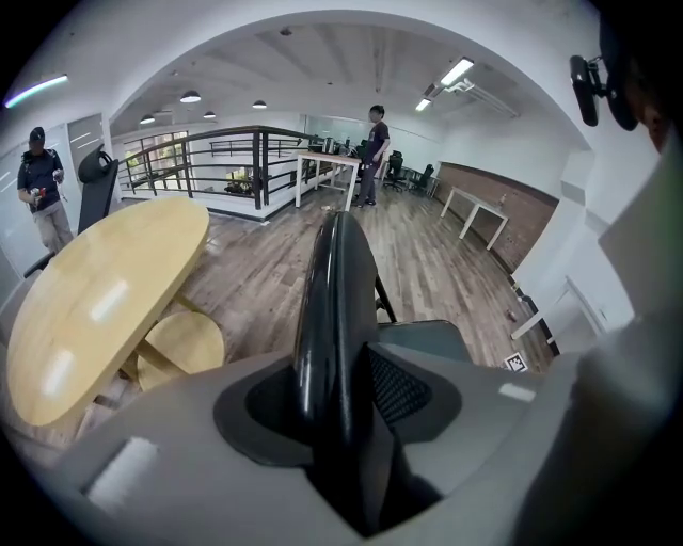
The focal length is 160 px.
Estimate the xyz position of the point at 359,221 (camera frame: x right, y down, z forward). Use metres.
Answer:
(0.311, -0.646, 2.129)

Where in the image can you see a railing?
(215, 161)

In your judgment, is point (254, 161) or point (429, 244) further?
point (429, 244)

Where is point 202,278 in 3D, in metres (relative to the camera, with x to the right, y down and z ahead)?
(-0.981, 0.076, 0.980)

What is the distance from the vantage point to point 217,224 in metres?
1.54

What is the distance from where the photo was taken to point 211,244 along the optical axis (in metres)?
1.27

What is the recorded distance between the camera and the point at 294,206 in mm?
2180

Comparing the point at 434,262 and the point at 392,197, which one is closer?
the point at 434,262

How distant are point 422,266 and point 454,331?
1163 mm

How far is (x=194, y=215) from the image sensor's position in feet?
0.85

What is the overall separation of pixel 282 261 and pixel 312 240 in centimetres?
42.4

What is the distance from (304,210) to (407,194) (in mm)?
3842

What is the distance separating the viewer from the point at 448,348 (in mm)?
458

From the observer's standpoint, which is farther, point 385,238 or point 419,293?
point 385,238

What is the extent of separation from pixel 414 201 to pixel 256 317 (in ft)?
14.97

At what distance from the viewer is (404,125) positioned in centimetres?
433.9

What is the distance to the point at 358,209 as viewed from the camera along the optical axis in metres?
2.49

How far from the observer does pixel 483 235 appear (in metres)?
2.61
